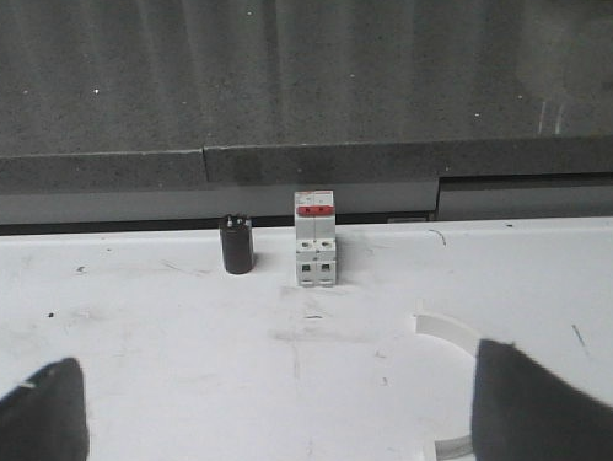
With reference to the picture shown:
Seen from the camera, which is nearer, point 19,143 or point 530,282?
point 530,282

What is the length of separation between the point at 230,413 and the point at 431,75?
436mm

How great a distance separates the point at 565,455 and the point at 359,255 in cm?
49.5

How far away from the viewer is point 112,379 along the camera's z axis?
18.38 inches

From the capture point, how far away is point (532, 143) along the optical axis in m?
0.559

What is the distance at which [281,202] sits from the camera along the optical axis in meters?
0.617

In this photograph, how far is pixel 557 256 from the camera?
1.877 ft

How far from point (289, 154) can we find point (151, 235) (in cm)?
17.1

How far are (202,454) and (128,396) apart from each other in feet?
0.265

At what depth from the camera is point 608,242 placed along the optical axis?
0.584m

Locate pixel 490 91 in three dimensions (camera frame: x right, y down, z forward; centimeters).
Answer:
(18.9, -14.3, 64.0)

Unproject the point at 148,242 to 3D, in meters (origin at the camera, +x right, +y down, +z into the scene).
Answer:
(-0.162, 0.013, 0.610)

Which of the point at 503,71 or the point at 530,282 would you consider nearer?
the point at 530,282

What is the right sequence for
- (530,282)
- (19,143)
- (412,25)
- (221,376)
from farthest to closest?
(412,25), (19,143), (530,282), (221,376)

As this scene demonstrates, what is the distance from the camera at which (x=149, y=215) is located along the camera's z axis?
62.5cm

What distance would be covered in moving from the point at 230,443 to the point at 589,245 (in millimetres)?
380

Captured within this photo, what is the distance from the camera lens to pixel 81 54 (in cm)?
79.0

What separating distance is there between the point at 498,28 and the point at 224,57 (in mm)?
350

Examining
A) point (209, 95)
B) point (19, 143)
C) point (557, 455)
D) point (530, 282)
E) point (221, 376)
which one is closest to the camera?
point (557, 455)

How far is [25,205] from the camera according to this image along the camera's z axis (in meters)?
0.613

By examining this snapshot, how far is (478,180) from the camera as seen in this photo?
0.606 m

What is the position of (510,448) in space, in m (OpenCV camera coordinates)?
(0.034, 0.037, 0.105)

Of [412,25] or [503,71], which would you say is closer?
[503,71]
